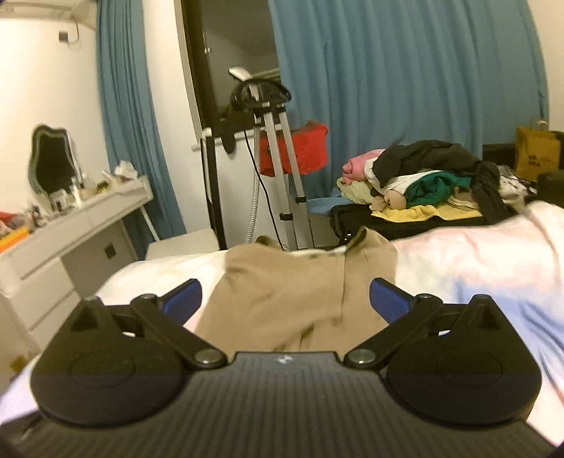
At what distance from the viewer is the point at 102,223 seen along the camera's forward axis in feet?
3.76

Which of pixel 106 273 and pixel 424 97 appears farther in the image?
pixel 106 273

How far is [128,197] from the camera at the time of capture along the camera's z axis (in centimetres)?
137.1

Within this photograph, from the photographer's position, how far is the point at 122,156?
149.0cm

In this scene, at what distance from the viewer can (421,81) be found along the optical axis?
1096mm

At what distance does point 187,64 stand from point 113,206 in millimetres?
978

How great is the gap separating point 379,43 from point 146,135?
1479mm

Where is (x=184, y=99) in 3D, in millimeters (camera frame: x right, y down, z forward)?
(-638, -749, 1426)

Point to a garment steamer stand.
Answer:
(271, 148)

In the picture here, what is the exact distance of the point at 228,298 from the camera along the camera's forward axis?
13.45 inches

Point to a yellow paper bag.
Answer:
(538, 155)

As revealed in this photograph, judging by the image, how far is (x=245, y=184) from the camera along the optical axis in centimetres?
157.0

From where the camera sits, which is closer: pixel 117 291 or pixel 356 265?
pixel 356 265

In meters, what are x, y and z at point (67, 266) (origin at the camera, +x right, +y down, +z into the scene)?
(-1.327, 0.285, 1.146)

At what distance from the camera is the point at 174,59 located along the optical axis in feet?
4.33

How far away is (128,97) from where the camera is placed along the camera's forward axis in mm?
1338

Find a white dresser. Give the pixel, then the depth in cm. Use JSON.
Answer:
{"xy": [71, 226], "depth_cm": 93.3}

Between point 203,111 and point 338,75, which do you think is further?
point 203,111

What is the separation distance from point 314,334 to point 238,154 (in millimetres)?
1376

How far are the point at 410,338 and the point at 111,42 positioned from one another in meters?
2.07
